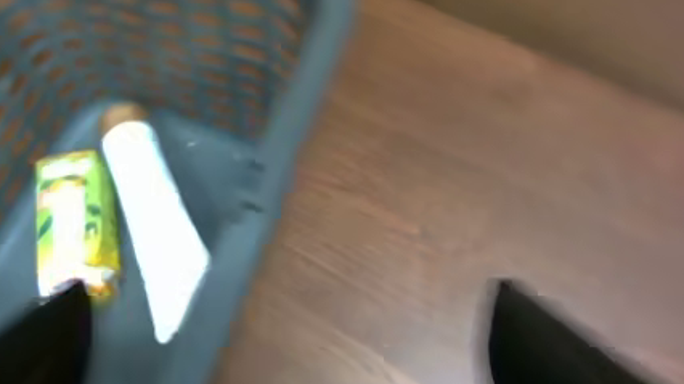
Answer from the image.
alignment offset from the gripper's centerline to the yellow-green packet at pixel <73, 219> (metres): left: 0.18 / down: 0.19
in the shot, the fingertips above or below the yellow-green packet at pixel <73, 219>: below
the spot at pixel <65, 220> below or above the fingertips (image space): above
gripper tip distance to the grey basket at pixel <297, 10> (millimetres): 248
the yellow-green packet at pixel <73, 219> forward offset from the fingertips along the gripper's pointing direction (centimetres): 29
